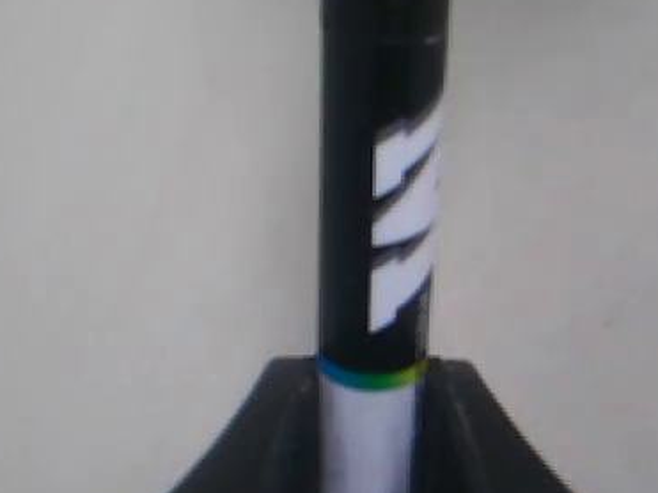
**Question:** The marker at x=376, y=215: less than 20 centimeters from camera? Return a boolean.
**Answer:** True

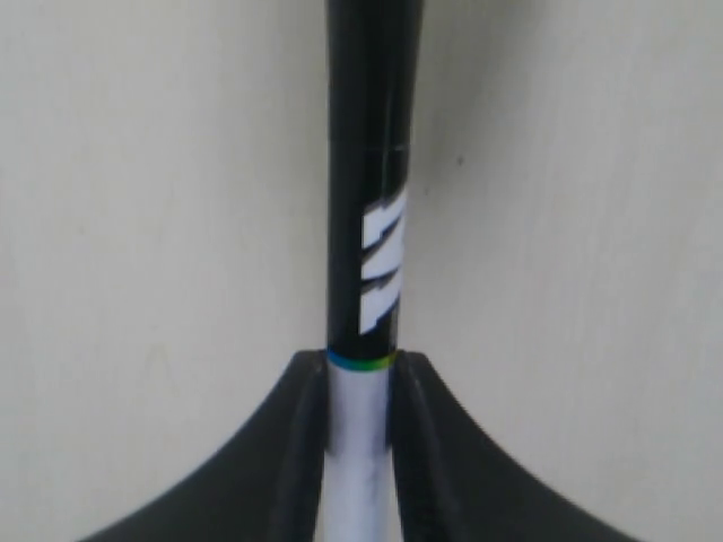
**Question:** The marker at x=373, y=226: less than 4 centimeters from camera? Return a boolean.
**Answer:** False

